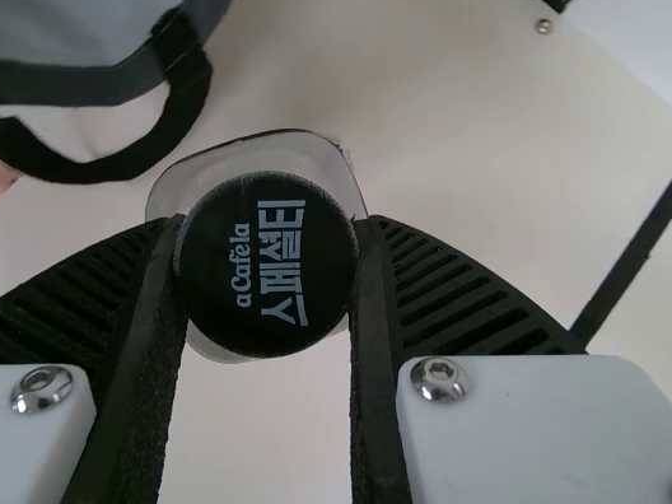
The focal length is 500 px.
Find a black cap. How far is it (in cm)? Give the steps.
Position in the image: (267, 250)
Edge pixels: (253, 355), (277, 172)
Size in the image = √((277 − 253)² + (355 − 172)²) = 185 px
Real size ≈ 3.7 cm
Depth = focal length × real size ÷ size in the image = 500 × 3.7 ÷ 185 = 10.0 cm
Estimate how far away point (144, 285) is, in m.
0.092
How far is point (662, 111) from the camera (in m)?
0.410
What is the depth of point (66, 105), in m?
0.251
